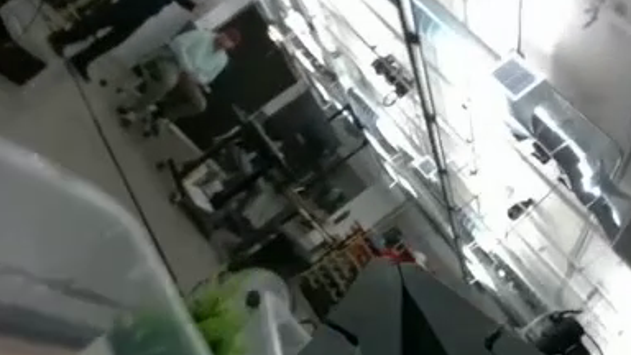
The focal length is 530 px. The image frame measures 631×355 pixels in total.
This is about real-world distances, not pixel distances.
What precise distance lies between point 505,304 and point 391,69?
7.519 ft

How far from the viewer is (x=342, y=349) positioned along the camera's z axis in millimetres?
67

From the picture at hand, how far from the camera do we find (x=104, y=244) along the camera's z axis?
42.2cm

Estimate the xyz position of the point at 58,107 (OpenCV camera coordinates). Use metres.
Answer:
(-1.418, -0.385, 3.057)

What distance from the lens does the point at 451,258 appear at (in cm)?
468.5

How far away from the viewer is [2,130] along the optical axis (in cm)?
238.8

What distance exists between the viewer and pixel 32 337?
1.379 ft

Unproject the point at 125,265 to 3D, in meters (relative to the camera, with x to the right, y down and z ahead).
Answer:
(-0.148, 0.069, 0.427)

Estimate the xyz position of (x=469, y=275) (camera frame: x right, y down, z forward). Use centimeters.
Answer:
(138.9, 88.3, 468.8)

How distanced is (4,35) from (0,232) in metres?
3.09

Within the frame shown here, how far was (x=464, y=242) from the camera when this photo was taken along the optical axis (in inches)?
184.69

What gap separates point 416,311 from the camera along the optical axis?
8.1 cm

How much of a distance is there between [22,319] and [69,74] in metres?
3.57

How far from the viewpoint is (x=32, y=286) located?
414mm

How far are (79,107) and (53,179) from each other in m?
3.25

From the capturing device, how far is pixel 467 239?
4697 millimetres

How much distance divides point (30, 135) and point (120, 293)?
244.8 centimetres

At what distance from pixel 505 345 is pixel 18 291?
16.76 inches
